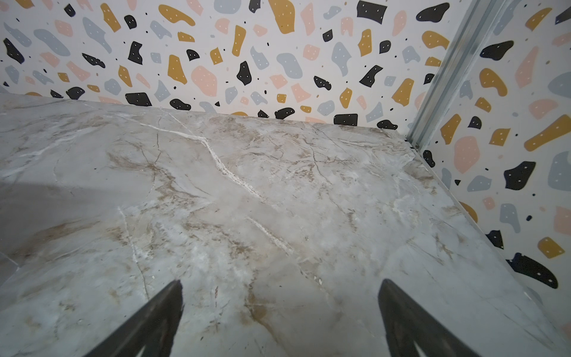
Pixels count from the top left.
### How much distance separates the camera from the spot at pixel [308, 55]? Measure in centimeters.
Approximately 40.3 centimeters

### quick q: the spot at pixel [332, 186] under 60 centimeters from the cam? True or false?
True

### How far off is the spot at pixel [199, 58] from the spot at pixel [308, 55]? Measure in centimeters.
Approximately 22.4 centimeters

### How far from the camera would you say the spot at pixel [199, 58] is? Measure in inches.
Approximately 16.3 inches

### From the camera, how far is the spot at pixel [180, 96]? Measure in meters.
Approximately 0.462 meters

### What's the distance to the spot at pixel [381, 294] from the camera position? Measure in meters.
Approximately 0.093 meters

